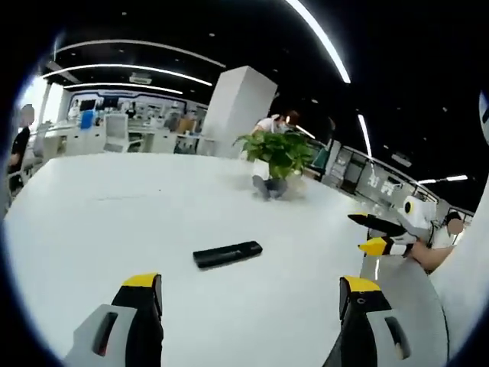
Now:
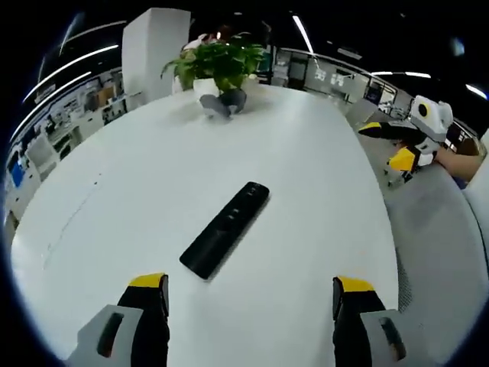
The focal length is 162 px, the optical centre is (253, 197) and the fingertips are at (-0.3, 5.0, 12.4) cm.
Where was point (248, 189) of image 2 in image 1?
[252, 244]
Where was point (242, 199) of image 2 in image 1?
[244, 247]
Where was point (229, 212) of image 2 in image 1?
[232, 248]
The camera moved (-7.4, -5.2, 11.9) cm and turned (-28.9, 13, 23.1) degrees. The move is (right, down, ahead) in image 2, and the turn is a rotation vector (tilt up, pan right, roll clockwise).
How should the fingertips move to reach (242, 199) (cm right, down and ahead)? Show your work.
Same point in image 1: (244, 247)
Lens distortion: small
With the camera's turn undone = (244, 247) rotated by (28.9, -13, -23.1) degrees = (211, 173)
Parallax in x = 211 - 242 = -31 px
Pixels from centre = 211 - 253 = -42 px
Depth = (focal length * move right - pixels from centre * move ahead) / parallax = (162 * (-7.4) - (-42) * 11.9) / (-31) = (-1198.8 - (-499.8)) / (-31) = -699 / (-31) = 22.5 cm
Right of the camera = (x - centre x) * depth / focal length = (242 - 253) * 22.5 / 162 = -1.5 cm
Down from the camera = (y - centre y) * depth / focal length = (199 - 197) * 22.5 / 162 = 0.3 cm
From the fingertips = (right, down, depth) - fingertips = (-1.5, 0.3, 22.5) - (-0.3, 5.0, 12.4) = (-1.2, -4.7, 10.1) cm
Would closing now pinch that exact spot? no
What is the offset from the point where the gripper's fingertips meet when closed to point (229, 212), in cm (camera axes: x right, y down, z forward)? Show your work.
Same point in image 1: (232, 248)
Lens distortion: too large to triangulate
Depth ~ 20.2 cm
Right of the camera = (x - centre x) * depth / focal length = (229 - 253) * 20.2 / 162 = -3.0 cm
Down from the camera = (y - centre y) * depth / focal length = (212 - 197) * 20.2 / 162 = 1.9 cm
From the fingertips = (right, down, depth) - fingertips = (-3.0, 1.9, 20.2) - (-0.3, 5.0, 12.4) = (-2.7, -3.1, 7.8) cm
Would closing now pinch that exact spot? no
